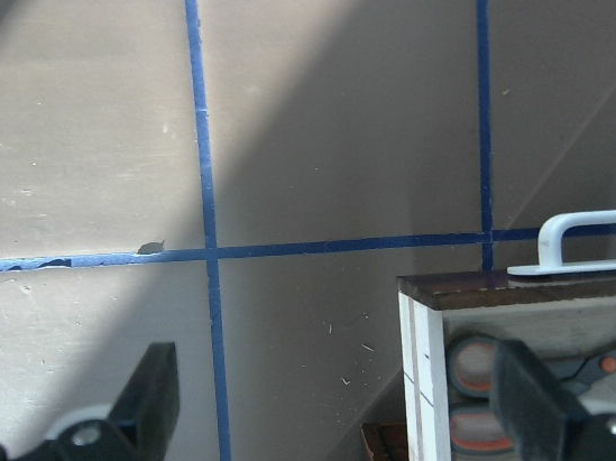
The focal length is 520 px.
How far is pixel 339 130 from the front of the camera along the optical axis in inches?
17.51

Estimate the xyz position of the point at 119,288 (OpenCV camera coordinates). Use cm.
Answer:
(-16.0, 4.9, 43.7)

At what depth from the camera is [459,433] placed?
1.105ft

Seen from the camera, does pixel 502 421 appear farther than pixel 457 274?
No

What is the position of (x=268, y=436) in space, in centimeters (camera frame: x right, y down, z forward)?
(-3.4, 17.9, 45.2)

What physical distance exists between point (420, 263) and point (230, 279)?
0.165m

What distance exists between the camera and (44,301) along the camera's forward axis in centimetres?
43.3

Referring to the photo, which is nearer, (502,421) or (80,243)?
(502,421)

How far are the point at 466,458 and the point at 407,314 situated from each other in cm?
9.7

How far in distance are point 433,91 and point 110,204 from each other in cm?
29.3

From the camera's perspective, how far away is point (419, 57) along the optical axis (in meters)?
0.446

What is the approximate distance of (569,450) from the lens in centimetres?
10.2

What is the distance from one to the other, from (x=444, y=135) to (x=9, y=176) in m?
0.372

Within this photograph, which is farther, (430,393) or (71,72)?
(71,72)

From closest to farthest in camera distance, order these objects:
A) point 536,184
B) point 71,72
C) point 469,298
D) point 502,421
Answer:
point 502,421, point 469,298, point 71,72, point 536,184

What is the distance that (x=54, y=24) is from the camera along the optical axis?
425 mm

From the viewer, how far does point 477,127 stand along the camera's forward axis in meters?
0.452

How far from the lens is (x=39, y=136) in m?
0.427

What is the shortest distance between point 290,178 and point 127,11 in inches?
7.75

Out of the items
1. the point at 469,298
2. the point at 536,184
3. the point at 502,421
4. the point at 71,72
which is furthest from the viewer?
the point at 536,184

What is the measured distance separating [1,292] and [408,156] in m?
0.365

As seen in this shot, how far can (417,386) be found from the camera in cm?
35.4

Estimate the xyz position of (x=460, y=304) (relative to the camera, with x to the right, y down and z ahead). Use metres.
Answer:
(0.096, 0.047, 0.330)
